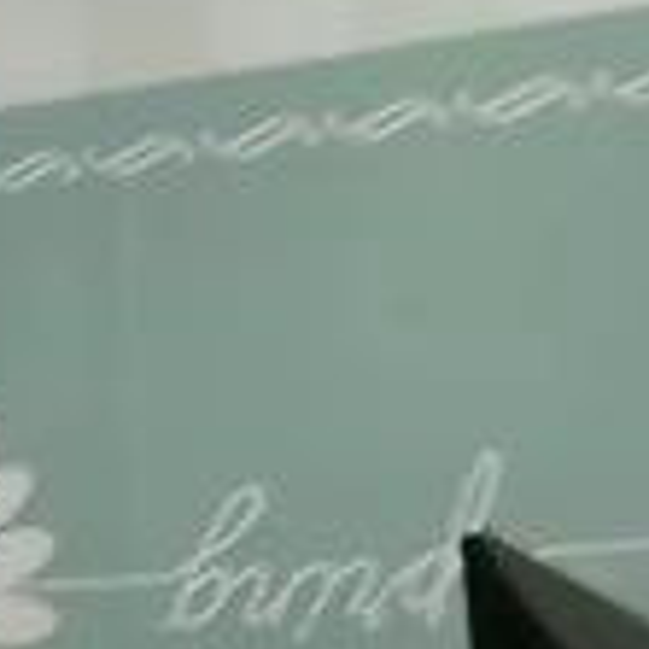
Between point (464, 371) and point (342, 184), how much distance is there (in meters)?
0.062

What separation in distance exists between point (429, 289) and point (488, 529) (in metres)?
0.067

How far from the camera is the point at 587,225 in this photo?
0.366m

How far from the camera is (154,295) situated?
0.387 meters

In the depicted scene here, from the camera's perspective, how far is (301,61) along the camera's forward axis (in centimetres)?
38.1

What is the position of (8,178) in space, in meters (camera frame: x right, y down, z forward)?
(-0.095, -0.044, 0.395)

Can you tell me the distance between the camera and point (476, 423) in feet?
1.215

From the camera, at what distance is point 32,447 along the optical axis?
392 millimetres

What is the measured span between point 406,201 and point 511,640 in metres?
0.211

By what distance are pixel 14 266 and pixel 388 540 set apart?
0.136 metres

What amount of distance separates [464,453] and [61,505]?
0.118m

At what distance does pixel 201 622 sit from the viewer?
382 millimetres

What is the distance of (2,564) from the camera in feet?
1.286

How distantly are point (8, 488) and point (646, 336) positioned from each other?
0.611ft

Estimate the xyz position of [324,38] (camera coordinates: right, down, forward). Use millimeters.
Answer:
(0, -81, 379)

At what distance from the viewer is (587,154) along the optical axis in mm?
367

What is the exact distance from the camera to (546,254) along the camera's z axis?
0.368 metres

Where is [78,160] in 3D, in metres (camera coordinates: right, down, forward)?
(-0.073, -0.049, 0.392)
